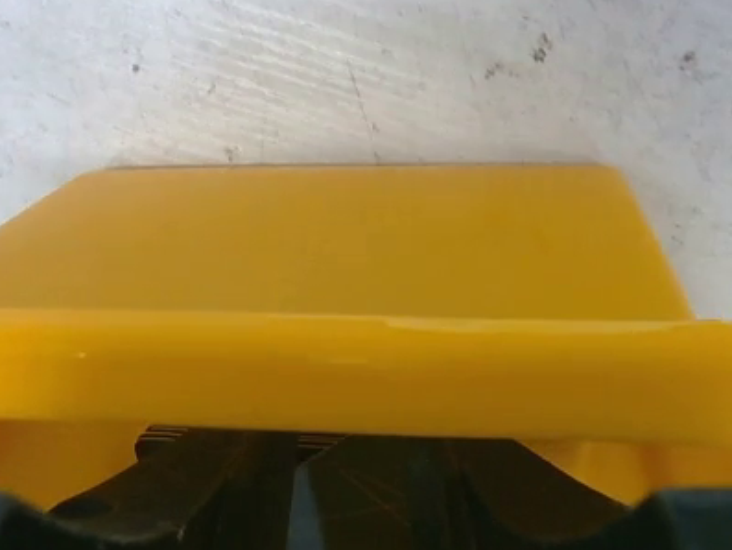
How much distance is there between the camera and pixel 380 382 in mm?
68

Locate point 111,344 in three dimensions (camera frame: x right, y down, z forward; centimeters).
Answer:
(-2.4, 0.7, 6.8)

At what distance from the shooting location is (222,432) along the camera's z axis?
0.10 m

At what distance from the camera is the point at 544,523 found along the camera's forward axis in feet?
0.23

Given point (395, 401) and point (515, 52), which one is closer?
point (395, 401)

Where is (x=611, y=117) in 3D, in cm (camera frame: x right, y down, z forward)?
(4.2, -2.7, 12.5)

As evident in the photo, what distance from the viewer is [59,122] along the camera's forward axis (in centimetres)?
14.2

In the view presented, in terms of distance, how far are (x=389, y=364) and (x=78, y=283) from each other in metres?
0.05

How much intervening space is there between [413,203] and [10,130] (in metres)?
0.09

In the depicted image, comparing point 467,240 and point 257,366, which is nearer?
point 257,366

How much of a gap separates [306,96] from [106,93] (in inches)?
1.54

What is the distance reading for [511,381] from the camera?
67mm

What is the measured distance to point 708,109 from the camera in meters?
0.12

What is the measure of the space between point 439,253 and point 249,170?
0.05 metres

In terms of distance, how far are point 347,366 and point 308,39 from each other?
0.08m

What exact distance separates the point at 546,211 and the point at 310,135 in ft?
0.16

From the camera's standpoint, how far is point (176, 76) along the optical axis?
0.13 m

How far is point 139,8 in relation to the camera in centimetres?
13.0

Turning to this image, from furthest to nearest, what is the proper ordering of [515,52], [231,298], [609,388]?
[515,52]
[231,298]
[609,388]

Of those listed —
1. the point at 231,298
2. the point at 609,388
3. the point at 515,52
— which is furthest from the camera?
the point at 515,52

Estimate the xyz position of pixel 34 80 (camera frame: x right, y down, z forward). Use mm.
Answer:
(-64, -37, 139)

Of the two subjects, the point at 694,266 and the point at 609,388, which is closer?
the point at 609,388

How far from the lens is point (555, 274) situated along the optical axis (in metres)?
0.09
